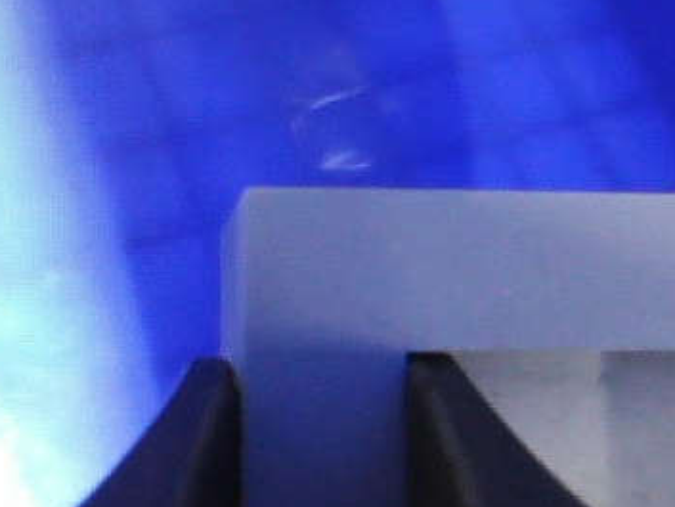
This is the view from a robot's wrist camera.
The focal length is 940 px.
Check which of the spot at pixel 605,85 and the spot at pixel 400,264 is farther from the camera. The spot at pixel 605,85.
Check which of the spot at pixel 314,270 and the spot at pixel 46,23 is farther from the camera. The spot at pixel 46,23.
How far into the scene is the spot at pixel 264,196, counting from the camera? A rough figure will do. Around 111 millimeters.
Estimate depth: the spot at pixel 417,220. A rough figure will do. Around 113 millimeters.
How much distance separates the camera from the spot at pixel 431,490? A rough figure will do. Around 98 millimeters.
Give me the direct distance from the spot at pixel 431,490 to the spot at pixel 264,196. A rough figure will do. Around 38 millimeters.
